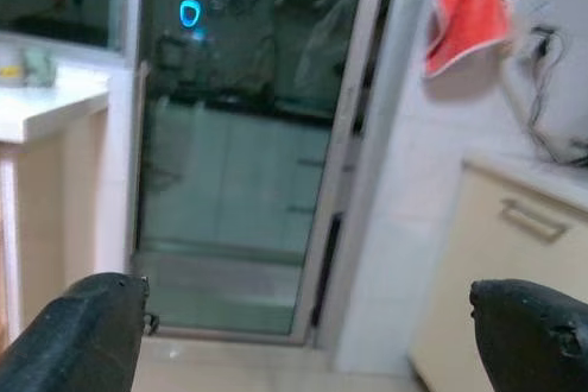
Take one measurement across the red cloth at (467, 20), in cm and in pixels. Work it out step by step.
Real size ≈ 15.0 cm
Opposite edges: (437, 20), (509, 20)
Size in pixels = 509 - 437 = 72 px
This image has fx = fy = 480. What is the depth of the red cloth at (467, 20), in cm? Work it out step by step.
Depth = focal length · real size / size in pixels = 480 · 15.0 / 72 = 100.0 cm
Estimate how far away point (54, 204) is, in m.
0.864
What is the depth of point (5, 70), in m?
0.903
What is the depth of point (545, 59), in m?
1.117
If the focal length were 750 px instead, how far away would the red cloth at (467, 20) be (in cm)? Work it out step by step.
Depth = focal length · real size / size in pixels = 750 · 15.0 / 72 = 156.2 cm
